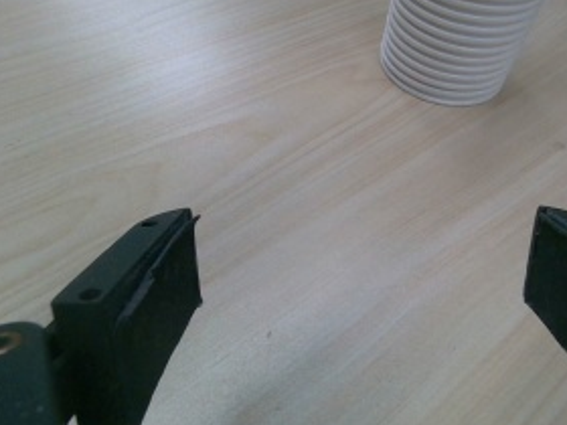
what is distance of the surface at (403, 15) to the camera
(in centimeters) 21.0 cm.
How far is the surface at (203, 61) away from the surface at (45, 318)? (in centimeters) 15.3 cm.
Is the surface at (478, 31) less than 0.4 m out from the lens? Yes.
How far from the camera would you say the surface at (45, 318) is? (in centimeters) 16.0 cm.
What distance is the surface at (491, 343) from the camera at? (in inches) 6.1 in.
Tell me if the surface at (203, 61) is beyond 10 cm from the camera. Yes.
